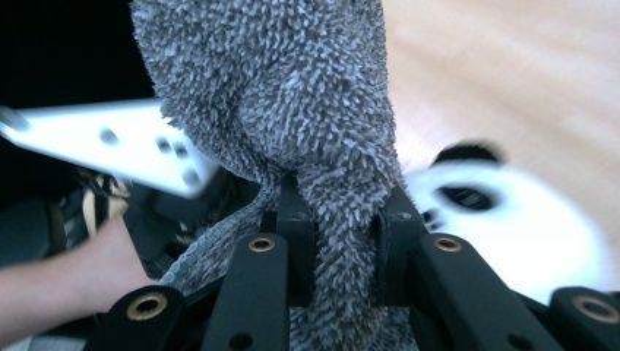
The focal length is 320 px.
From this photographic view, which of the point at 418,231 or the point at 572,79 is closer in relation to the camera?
the point at 418,231

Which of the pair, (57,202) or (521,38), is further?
(57,202)

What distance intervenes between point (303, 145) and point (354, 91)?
1.9 cm

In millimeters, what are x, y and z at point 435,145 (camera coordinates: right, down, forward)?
(106, -26, 266)

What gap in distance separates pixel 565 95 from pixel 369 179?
0.837 ft

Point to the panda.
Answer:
(512, 225)

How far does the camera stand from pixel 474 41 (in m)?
0.296

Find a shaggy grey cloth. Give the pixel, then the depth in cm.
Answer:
(293,88), 8.0 cm

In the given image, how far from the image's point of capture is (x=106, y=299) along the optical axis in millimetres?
195

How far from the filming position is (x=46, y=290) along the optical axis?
199 mm

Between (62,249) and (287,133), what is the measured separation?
1.039 ft

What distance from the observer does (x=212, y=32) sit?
7.8 cm

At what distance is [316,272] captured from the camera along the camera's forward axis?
7.9 cm

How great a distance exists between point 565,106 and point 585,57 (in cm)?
4.9

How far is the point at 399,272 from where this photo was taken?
7.6cm

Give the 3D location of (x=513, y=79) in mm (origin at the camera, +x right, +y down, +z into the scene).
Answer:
(174, -82, 267)

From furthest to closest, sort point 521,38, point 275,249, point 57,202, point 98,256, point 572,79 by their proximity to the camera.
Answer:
1. point 57,202
2. point 521,38
3. point 572,79
4. point 98,256
5. point 275,249

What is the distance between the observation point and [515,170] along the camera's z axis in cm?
23.5

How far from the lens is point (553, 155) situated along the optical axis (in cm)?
23.1
